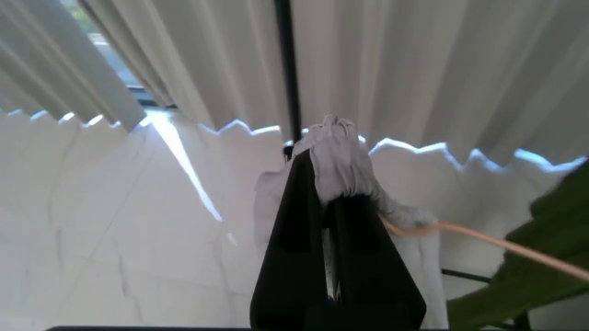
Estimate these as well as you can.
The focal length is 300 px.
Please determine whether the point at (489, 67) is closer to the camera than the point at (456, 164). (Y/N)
Y

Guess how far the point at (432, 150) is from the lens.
~141 centimeters

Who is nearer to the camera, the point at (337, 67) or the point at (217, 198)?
the point at (337, 67)

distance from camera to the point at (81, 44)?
~134 centimeters

